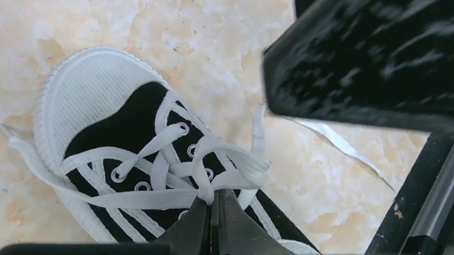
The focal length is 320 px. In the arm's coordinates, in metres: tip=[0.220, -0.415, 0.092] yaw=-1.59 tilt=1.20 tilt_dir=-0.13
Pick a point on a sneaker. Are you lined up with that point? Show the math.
Sneaker: pixel (129, 157)
Going straight down, the gripper lands at: (216, 192)
Offset right in the picture ≈ -0.041 m
Offset up in the picture ≈ 0.021 m
Picture right, in the arm's axes = (cos(yaw), sin(yaw)) = (cos(-1.59), sin(-1.59)) = (-0.019, -1.000)
Picture up, in the arm's axes = (-sin(yaw), cos(yaw)) = (1.000, -0.019)
Move = offset right * picture right + offset up * picture up = -0.041 * (-0.019, -1.000) + 0.021 * (1.000, -0.019) = (0.022, 0.041) m
New position = tip + move = (0.220, -0.415) + (0.022, 0.041) = (0.242, -0.374) m
Length of the move = sqrt(0.022^2 + 0.041^2) = 0.047 m
Lined up (within 0.02 m)? 0.047 >= 0.02, so no
